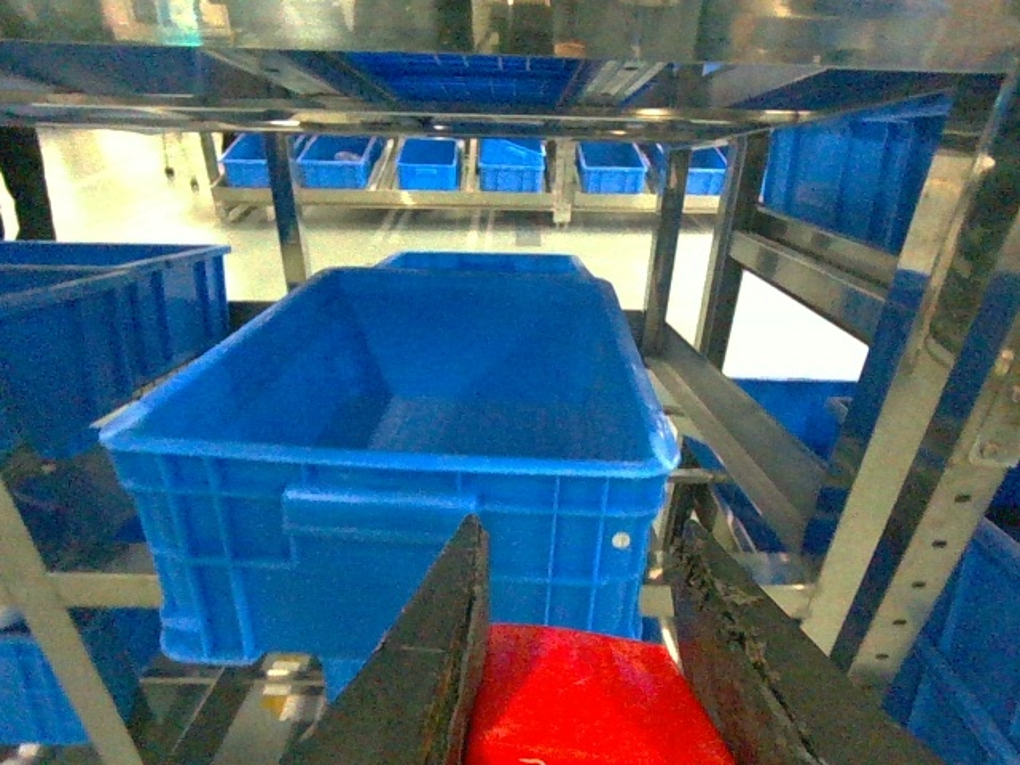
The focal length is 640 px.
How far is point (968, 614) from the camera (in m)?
0.620
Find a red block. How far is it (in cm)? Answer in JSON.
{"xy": [574, 702], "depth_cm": 7.8}
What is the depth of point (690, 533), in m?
0.091
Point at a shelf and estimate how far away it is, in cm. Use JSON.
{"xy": [925, 478], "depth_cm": 51.1}
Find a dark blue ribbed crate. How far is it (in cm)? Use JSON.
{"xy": [399, 431], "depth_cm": 71.8}
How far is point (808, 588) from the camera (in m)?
0.525
